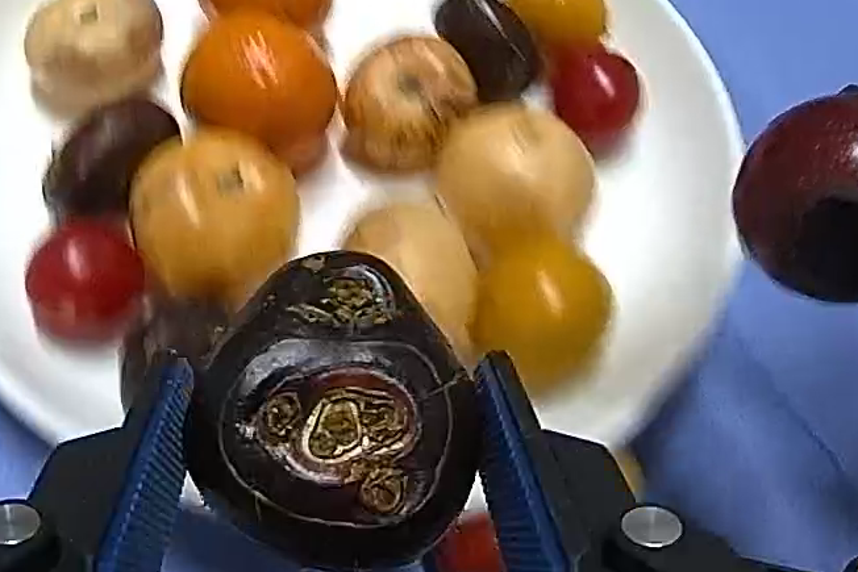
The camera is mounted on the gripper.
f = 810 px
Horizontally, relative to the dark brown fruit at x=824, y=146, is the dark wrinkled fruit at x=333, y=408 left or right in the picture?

left

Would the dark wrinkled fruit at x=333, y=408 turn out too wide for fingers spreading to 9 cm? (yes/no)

no

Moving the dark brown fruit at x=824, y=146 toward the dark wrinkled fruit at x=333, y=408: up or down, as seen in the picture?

down

